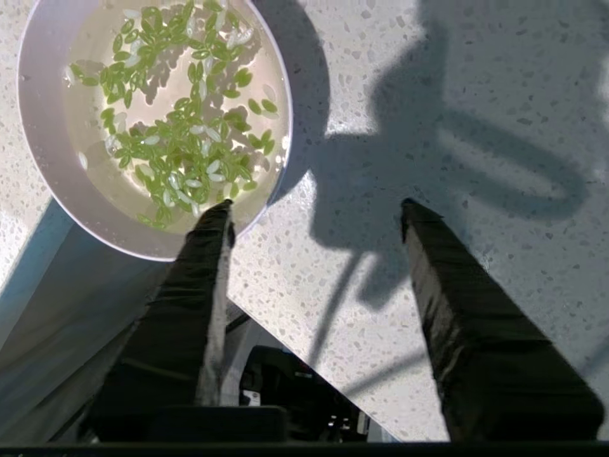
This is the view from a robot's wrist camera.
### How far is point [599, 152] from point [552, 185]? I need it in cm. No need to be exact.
That's roughly 2 centimetres.

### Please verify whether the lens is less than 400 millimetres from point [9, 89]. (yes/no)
Yes

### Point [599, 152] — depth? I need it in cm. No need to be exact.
16 centimetres, roughly.

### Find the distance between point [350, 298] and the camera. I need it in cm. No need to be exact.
Close to 20 centimetres.

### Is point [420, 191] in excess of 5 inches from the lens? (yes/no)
Yes

